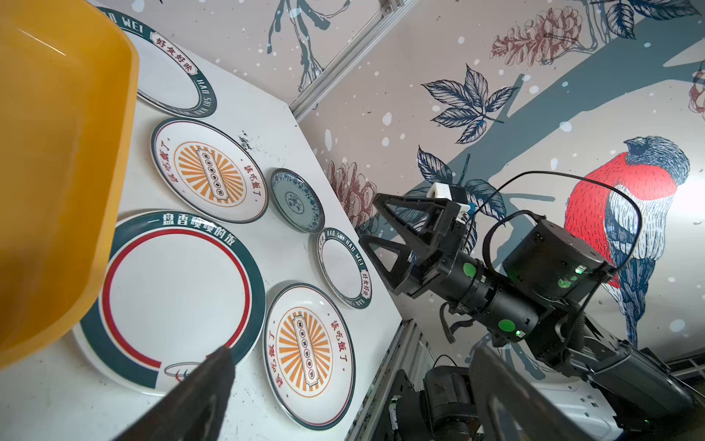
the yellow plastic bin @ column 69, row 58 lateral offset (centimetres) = left 32
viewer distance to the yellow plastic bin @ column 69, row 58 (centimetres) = 28
